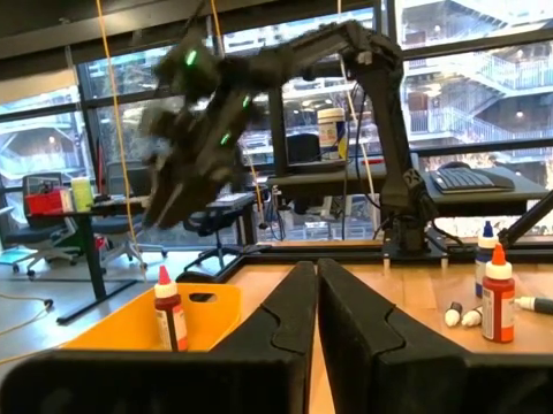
from the camera's view, the red bottle at x=499, y=283 is, relative to the yellow bin at x=125, y=332, on the right.
Relative to the red-capped bottle at x=168, y=305, the red bottle at x=499, y=283 is, in the camera's directions, 40cm to the right, 4cm up and 5cm back.
To place the yellow bin at x=125, y=332 at the small vial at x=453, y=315, the robot would have to move it horizontally to the right in the image.
